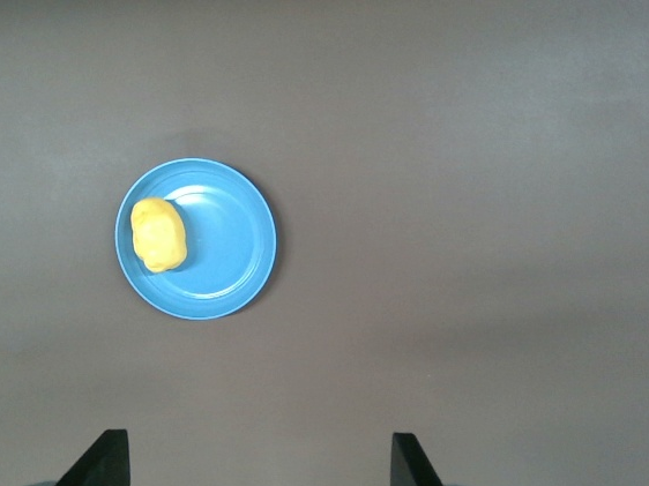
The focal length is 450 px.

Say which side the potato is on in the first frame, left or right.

left

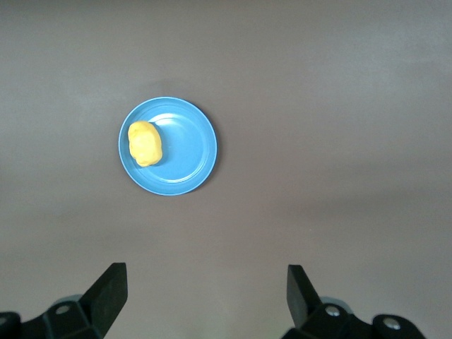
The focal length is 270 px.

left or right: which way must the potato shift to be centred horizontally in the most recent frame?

right

